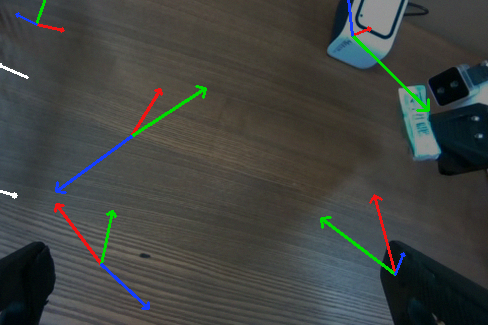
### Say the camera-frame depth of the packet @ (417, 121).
About 0.346 metres

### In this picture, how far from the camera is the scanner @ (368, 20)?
About 0.504 metres

